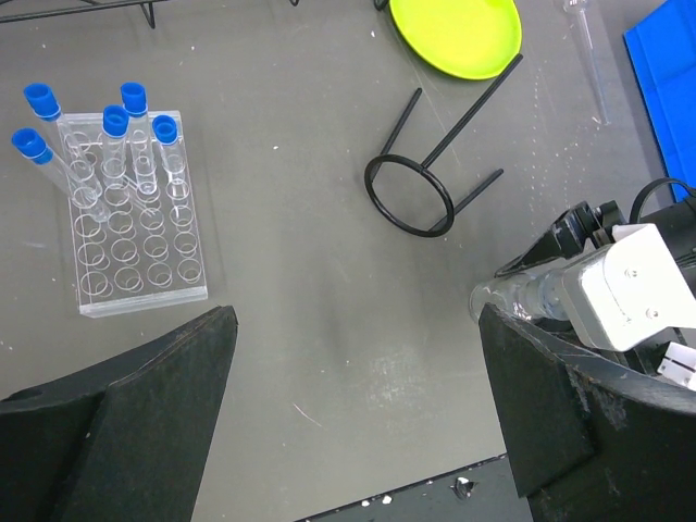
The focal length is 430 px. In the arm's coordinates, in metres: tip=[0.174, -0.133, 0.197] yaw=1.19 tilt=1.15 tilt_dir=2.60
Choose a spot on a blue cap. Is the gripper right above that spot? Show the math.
Blue cap: pixel (39, 97)
Spot straight below the gripper: (278, 345)
Gap right in the image ≈ -0.147 m
Gap up in the image ≈ 0.121 m
Image right, in the arm's axes = (cos(yaw), sin(yaw)) = (cos(1.19), sin(1.19)) = (0.372, 0.928)
Image up, in the arm's axes = (-sin(yaw), cos(yaw)) = (-0.928, 0.372)
Move = gap right × image right + gap up × image up = -0.147 × (0.372, 0.928) + 0.121 × (-0.928, 0.372) = (-0.167, -0.091) m
Target = tip + move = (0.174, -0.133) + (-0.167, -0.091) = (0.007, -0.224) m
Length of the move = √((-0.167)² + (-0.091)²) = 0.190 m
Lined up (within 0.02 m)? 0.190 ≥ 0.02, so no
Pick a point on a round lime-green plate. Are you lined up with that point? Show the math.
Round lime-green plate: pixel (468, 38)
Spot straight below the gripper: (278, 345)
Gap right in the image ≈ 0.178 m
Gap up in the image ≈ 0.314 m
Image right, in the arm's axes = (cos(yaw), sin(yaw)) = (cos(1.19), sin(1.19)) = (0.372, 0.928)
Image up, in the arm's axes = (-sin(yaw), cos(yaw)) = (-0.928, 0.372)
Move = gap right × image right + gap up × image up = 0.178 × (0.372, 0.928) + 0.314 × (-0.928, 0.372) = (-0.225, 0.282) m
Target = tip + move = (0.174, -0.133) + (-0.225, 0.282) = (-0.051, 0.149) m
Length of the move = √((-0.225)² + 0.282²) = 0.361 m
Lined up (within 0.02 m)? 0.361 ≥ 0.02, so no
